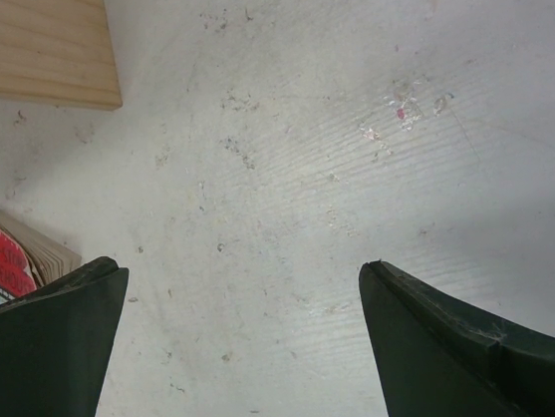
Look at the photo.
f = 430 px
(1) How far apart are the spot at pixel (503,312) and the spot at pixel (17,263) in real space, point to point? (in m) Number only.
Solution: 0.379
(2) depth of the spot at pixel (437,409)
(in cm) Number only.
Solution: 9.3
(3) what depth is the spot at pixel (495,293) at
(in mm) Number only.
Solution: 233
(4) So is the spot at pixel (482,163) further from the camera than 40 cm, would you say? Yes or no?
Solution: no
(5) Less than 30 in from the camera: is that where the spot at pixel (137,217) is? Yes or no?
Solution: yes
